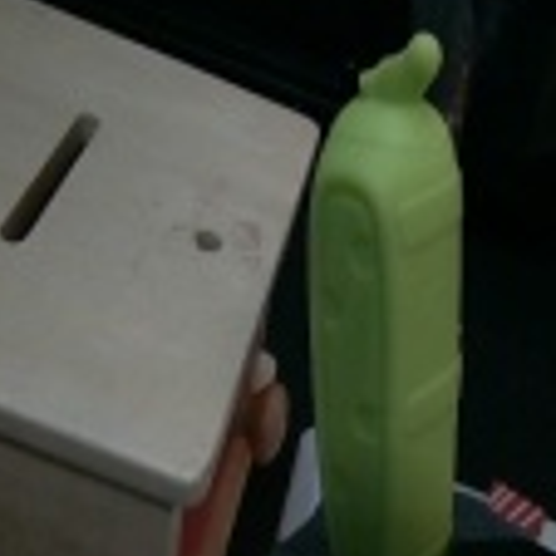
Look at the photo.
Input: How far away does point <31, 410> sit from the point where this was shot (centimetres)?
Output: 21.7 centimetres.
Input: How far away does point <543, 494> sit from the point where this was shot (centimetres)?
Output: 37.5 centimetres.
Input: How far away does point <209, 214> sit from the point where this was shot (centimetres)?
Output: 28.2 centimetres.
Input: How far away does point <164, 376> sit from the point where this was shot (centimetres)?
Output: 23.3 centimetres.
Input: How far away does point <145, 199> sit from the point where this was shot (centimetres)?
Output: 28.1 centimetres.
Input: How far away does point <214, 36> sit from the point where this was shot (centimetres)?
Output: 59.0 centimetres.
